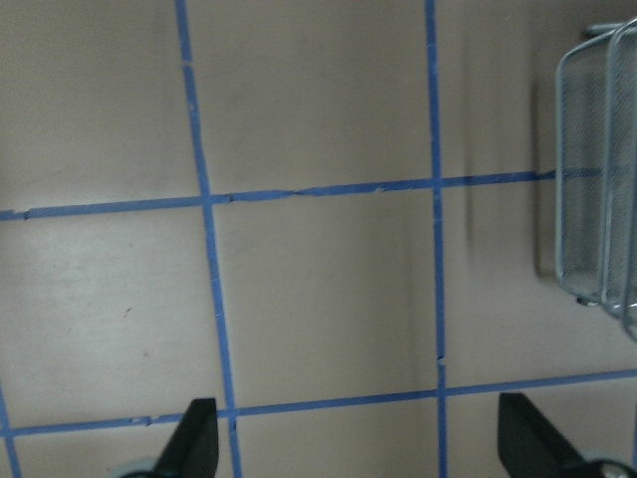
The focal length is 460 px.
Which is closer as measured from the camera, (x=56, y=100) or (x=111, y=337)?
(x=56, y=100)

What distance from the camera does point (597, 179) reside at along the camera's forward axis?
46.8 cm

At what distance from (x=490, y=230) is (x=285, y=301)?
23.1 cm

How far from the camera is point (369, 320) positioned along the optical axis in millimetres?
504

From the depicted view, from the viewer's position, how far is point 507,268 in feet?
1.647

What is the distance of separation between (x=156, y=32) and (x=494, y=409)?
53.8 cm

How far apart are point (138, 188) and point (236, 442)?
300mm

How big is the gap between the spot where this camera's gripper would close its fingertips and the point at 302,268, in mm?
331

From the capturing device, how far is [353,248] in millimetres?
488

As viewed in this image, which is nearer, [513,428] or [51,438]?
[513,428]

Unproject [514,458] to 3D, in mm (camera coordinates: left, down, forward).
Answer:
(-56, 63, 133)

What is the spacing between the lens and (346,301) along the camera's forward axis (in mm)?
499

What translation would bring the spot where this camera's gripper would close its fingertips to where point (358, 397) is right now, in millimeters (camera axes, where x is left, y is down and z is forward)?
(-31, 121, 362)

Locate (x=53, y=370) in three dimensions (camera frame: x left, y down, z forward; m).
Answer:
(0.287, 0.142, 0.495)

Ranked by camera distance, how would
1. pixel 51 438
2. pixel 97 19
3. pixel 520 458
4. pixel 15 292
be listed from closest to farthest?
pixel 520 458, pixel 97 19, pixel 15 292, pixel 51 438

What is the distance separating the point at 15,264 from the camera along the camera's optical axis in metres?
0.471

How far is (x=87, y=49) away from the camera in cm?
43.5

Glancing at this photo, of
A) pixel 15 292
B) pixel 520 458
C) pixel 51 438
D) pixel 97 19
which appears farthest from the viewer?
pixel 51 438

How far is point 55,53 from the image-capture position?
17.09 inches

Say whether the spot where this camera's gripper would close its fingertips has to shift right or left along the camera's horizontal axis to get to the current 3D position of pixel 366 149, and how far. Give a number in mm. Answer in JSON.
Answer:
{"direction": "right", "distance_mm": 35}

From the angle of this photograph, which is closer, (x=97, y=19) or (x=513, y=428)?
(x=513, y=428)

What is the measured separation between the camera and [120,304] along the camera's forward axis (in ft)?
1.591

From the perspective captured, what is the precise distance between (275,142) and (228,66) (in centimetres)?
8.4

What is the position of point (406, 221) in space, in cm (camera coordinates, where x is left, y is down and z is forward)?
(-9.0, -1.8, 48.5)

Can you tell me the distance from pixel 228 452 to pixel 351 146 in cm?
36.7

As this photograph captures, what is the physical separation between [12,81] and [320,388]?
0.439 m

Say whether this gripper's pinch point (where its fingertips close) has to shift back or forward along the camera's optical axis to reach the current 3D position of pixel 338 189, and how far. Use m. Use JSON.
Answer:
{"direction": "forward", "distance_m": 0.315}
